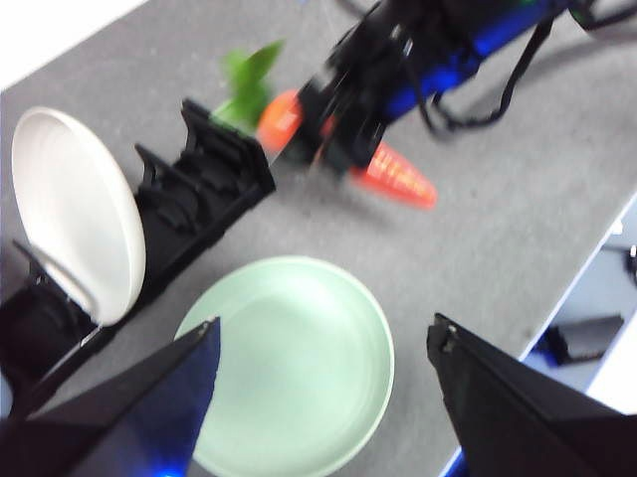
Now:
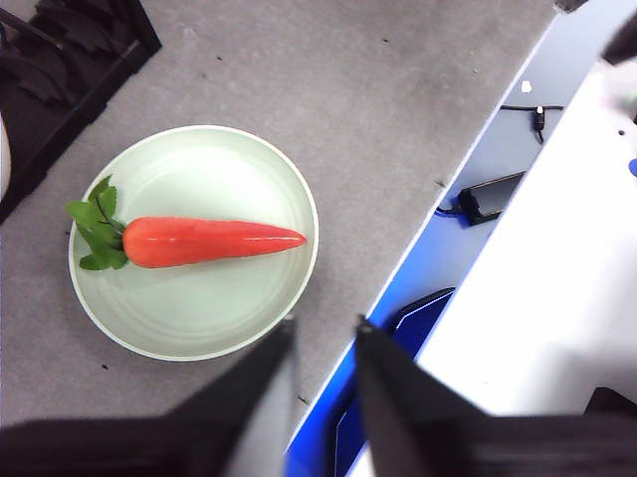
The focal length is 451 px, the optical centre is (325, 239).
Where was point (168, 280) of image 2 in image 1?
[254, 401]
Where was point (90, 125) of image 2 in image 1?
[207, 250]
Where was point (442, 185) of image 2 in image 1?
[529, 336]
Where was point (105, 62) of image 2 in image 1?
[229, 199]
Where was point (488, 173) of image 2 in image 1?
[577, 313]
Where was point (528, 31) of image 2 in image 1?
[616, 193]
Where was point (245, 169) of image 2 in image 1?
[336, 301]
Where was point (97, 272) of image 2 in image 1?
hidden
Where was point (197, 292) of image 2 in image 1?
[279, 417]
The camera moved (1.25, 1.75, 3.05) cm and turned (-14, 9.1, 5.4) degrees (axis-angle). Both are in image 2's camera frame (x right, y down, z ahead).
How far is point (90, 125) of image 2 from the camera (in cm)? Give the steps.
Match in image 1: (207, 250)
Lens distortion: small
Without the rotation = (207, 250) rotated by (14, -9.1, -5.4) degrees = (119, 151)
Disparity in x = 119 − 90 = 29 px
Pixels from centre = 119 − 325 = -206 px
Depth = (focal length × move right − pixels from centre × move ahead) ÷ disparity = (451 × 1.25 − (-206) × 3.05) ÷ 29 = (563.75 − (-628.3)) ÷ 29 = 1192.05 ÷ 29 = 41.1 cm
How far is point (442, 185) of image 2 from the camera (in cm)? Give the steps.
Match in image 1: (529, 336)
Lens distortion: small
Without the rotation = (529, 336) rotated by (14, -9.1, -5.4) degrees = (448, 207)
Disparity in y = 207 − 185 = 22 px
Pixels from centre = 207 − 239 = -32 px
Depth = (focal length × move down − pixels from centre × move ahead) ÷ disparity = (451 × 1.75 − (-32) × 3.05) ÷ 22 = (789.25 − (-97.6)) ÷ 22 = 886.85 ÷ 22 = 40.3 cm
